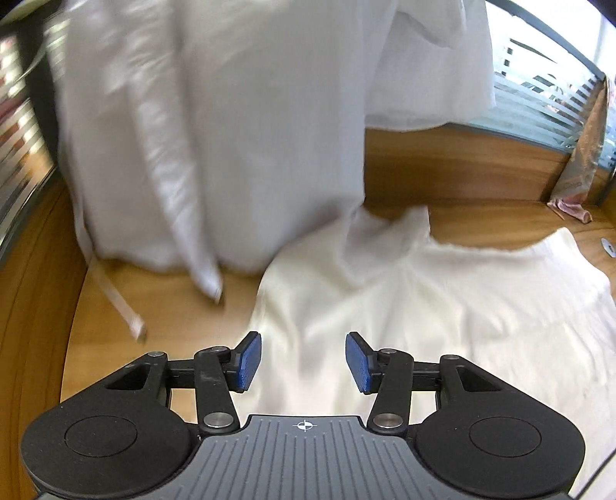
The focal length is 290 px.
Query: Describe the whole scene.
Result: A white cloth lies spread on a wooden surface, with a large piece of pale grey fabric hanging or draped behind it on the left. A black gripper with two blue-tipped fingers reaches in from the bottom edge. At the upper right there is a window-like panel with pale horizontal stripes.
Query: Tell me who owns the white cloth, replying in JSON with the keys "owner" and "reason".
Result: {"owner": null, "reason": "The photo can't show who owns the cloth, so I can't tell."}
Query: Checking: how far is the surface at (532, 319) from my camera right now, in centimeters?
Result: 25.9
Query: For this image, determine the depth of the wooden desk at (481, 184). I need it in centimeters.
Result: 38.7
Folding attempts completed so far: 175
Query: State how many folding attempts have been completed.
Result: 175 folding attempts have been completed so far.
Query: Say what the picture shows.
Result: It shows a black gripper with blue fingertips in front of white and pale grey fabric on a wooden surface.
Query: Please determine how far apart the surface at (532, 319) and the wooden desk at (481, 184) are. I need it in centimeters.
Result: 23.3
